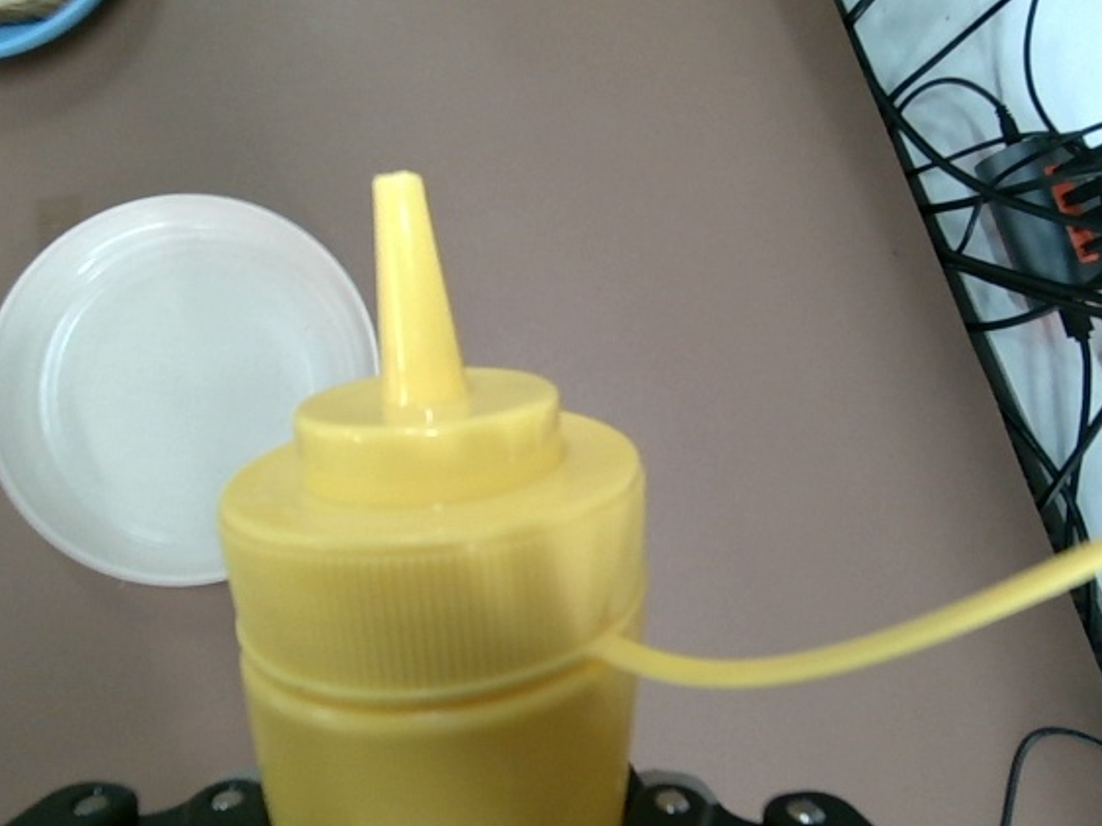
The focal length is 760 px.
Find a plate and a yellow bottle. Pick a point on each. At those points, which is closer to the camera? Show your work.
Plate: at (159, 343), depth ~ 39.9 cm
Yellow bottle: at (437, 552), depth ~ 7.7 cm
Depths: 7.7 < 39.9
Answer: yellow bottle
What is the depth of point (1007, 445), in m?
0.426
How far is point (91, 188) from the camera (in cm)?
41.0
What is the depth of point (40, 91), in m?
0.412
